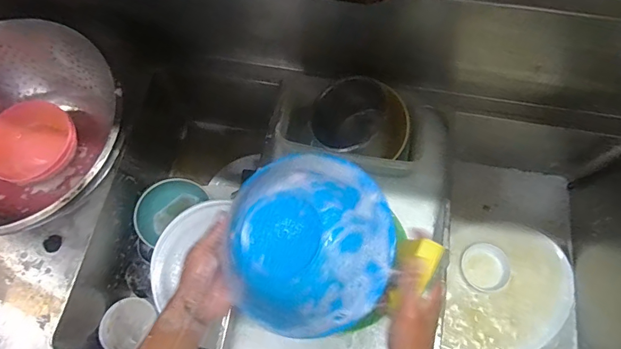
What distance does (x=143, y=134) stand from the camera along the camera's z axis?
2.725ft

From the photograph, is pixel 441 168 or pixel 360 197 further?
pixel 441 168

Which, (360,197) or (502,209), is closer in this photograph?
(360,197)

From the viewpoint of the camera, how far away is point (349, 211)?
0.44 m

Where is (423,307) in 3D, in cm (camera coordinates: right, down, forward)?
(11.6, 13.6, 41.4)

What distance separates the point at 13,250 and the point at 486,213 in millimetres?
898

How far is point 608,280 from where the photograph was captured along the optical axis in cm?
73.8

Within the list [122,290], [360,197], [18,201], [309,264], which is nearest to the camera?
[309,264]

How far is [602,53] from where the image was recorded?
0.68 m

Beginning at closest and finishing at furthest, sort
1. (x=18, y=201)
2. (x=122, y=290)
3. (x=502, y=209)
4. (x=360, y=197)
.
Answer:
(x=360, y=197) < (x=18, y=201) < (x=122, y=290) < (x=502, y=209)

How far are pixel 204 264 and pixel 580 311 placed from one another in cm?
74.2

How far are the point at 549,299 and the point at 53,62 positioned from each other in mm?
1017

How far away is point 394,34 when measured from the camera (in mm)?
771

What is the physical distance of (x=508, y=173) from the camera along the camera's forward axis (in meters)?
0.90

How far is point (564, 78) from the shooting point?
729 mm

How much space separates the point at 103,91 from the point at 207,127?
256 mm

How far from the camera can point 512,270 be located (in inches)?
32.57

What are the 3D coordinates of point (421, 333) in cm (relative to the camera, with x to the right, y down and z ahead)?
(11.2, 16.0, 40.8)

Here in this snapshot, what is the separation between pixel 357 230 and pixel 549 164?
2.042 feet

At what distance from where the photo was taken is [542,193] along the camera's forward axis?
0.88m

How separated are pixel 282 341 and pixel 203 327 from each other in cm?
17.7

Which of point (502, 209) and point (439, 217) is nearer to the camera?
point (439, 217)

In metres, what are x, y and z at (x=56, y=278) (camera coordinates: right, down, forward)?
(-0.394, 0.162, 0.638)
